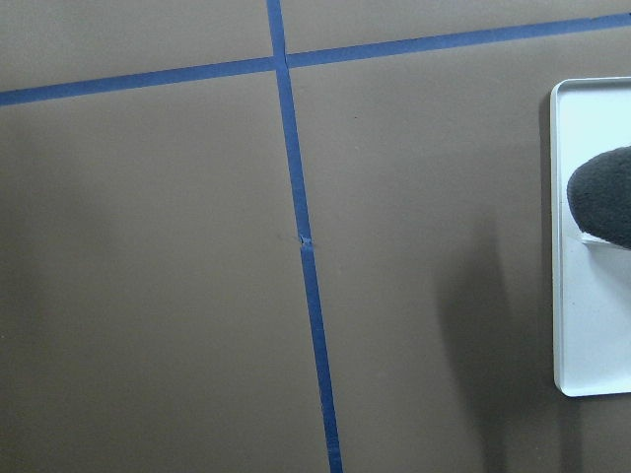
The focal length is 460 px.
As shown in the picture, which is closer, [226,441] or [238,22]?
[238,22]

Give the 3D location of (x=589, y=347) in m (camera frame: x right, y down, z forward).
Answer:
(0.214, 0.085, 0.359)

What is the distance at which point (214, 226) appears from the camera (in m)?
0.345

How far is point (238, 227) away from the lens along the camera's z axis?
345 millimetres

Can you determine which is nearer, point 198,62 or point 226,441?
point 198,62

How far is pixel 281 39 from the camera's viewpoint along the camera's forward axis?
1.100 feet

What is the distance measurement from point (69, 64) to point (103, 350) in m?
0.213

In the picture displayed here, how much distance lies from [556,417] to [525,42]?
29.2cm

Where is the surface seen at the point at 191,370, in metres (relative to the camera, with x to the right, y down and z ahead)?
(-0.095, 0.101, 0.353)

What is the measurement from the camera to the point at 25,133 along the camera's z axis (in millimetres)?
335

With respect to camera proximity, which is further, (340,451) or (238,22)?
(340,451)

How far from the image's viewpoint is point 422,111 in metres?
0.342

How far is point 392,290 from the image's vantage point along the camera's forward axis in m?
0.353

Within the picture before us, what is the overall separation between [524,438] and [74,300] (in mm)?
367

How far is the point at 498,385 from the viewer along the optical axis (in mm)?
361

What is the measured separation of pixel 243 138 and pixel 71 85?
0.130 metres

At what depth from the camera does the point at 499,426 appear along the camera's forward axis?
1.193 ft

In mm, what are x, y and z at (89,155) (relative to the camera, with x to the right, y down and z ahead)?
(-167, -62, 337)

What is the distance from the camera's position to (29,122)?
33.4 centimetres

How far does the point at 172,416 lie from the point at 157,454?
0.033 meters

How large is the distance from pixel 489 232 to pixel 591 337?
0.384 ft
